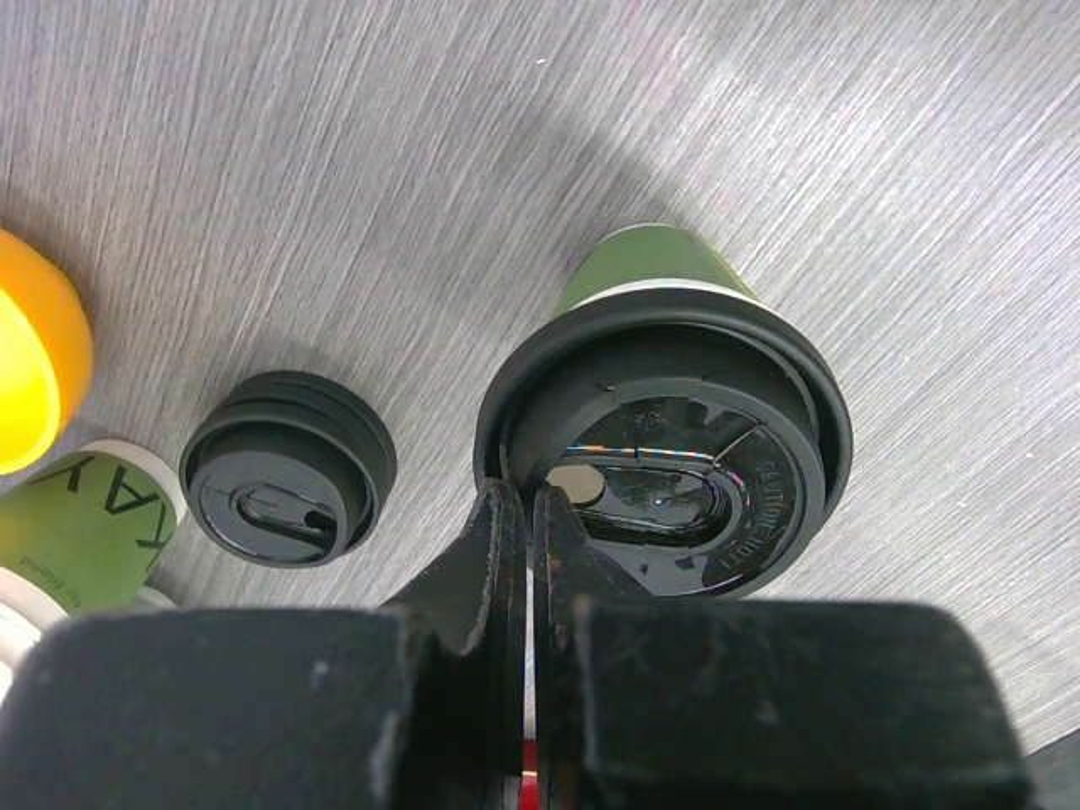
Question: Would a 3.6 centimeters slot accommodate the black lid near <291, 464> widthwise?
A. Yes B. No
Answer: B

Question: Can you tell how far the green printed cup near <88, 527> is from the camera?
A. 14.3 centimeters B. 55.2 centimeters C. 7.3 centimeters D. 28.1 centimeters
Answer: D

